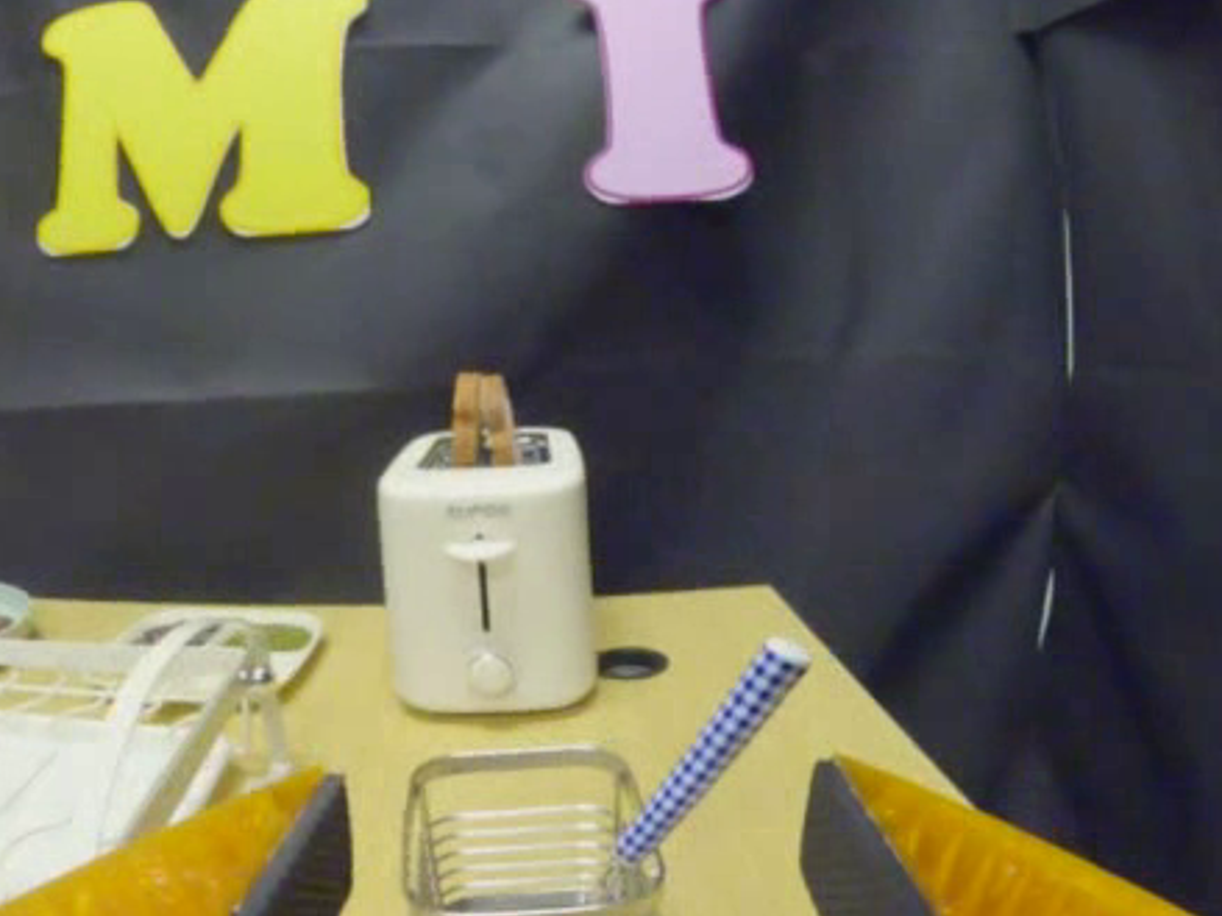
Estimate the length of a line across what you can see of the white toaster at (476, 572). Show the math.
True span ≈ 11.7 cm
Edges: (385, 577), (588, 566)
Span in pixels = √((588 - 385)² + (577 - 566)²) = 203 px
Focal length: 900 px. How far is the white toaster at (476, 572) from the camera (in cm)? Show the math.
Depth = focal length · true span / span in pixels = 900 · 11.7 / 203 = 51.9 cm
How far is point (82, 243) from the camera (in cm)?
77.2
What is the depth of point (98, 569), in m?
0.798
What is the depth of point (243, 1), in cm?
76.6
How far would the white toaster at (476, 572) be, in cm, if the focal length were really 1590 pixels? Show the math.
Depth = focal length · true span / span in pixels = 1590 · 11.7 / 203 = 91.6 cm
